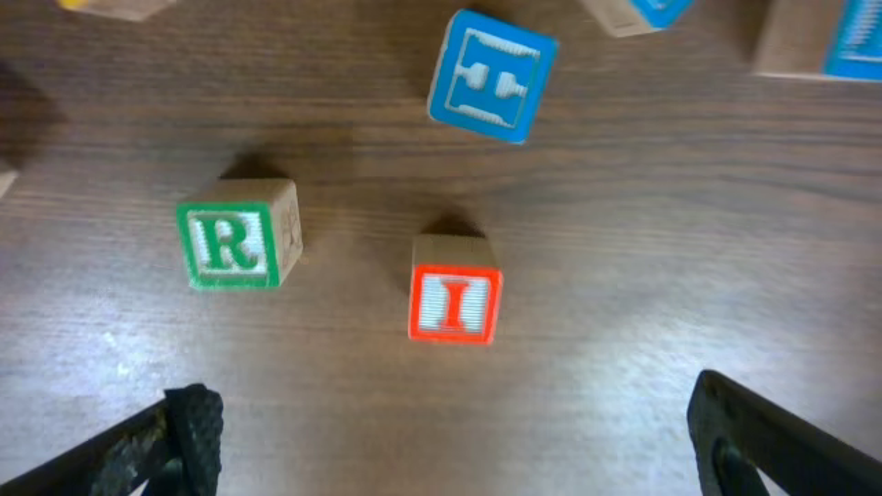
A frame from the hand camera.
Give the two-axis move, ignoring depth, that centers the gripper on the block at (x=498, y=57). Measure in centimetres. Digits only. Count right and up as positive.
[1.7, 6.5]

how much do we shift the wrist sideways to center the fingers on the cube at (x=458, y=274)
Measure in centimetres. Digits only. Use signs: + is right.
0.6

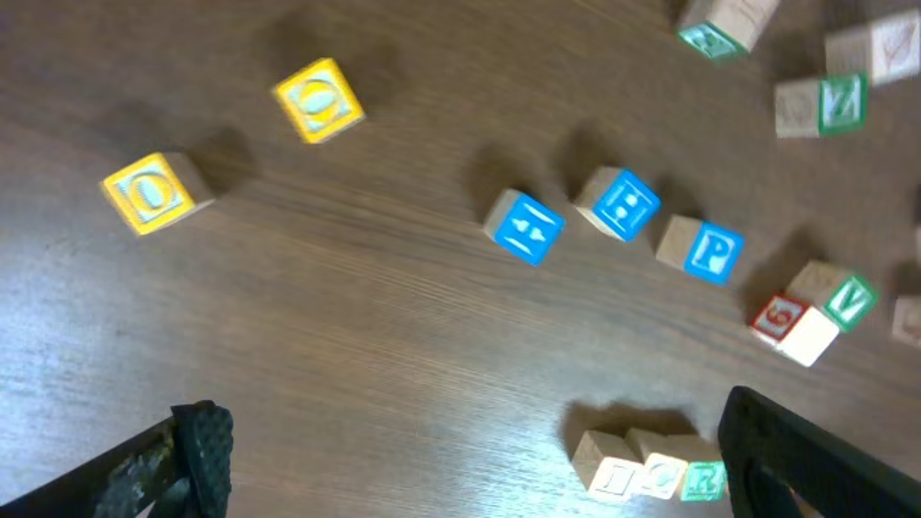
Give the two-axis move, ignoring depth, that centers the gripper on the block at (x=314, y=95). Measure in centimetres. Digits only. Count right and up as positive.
[-7.0, 4.5]

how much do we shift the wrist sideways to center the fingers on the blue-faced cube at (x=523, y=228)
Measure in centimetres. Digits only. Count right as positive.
3.4

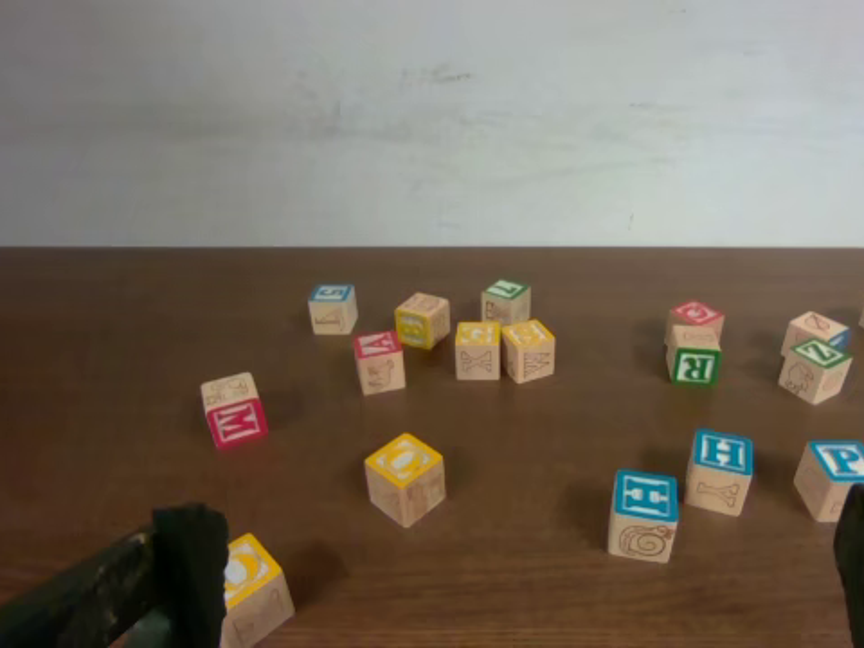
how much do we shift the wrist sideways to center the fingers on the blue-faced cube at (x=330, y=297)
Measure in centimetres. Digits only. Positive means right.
-14.5

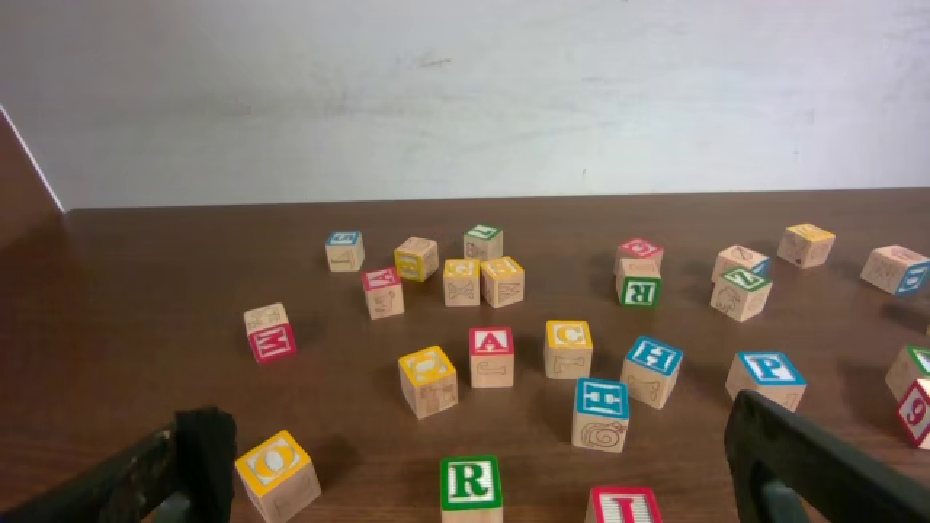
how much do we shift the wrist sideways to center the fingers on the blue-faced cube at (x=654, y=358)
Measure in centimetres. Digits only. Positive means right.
12.4

